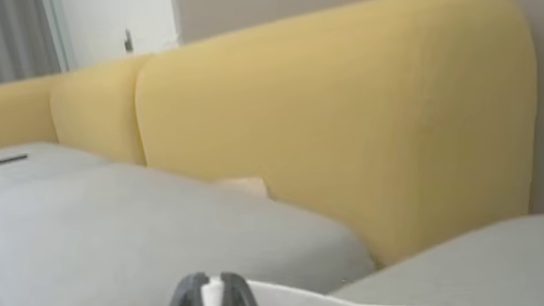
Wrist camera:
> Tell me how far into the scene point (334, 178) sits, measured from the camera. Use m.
about 0.924 meters
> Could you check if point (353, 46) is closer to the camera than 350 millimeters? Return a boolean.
false
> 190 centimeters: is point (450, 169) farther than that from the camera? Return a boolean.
false
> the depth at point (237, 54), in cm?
about 116.2 centimeters
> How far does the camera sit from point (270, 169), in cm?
about 108.2 centimeters
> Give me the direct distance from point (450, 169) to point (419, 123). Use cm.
about 9.1 centimeters
